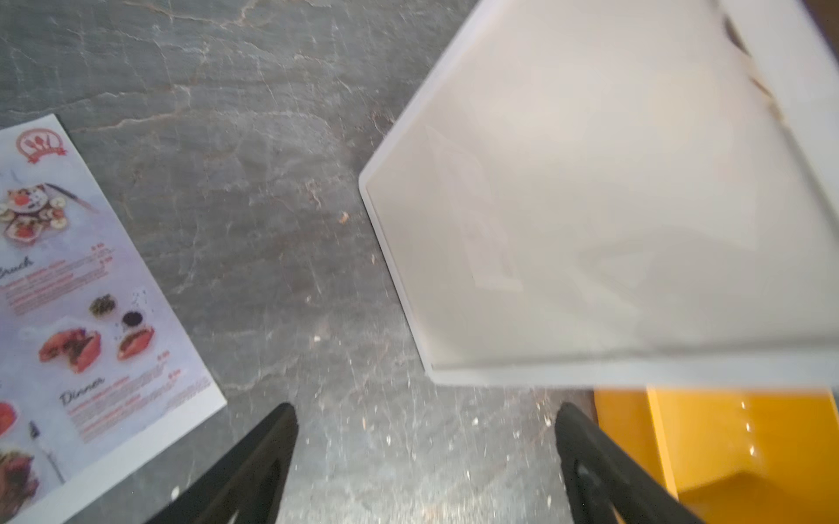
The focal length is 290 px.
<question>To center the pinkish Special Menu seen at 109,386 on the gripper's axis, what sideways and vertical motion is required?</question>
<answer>0.183 m to the left, 0.054 m down</answer>
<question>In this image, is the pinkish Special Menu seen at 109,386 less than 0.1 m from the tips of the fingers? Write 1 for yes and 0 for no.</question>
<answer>0</answer>
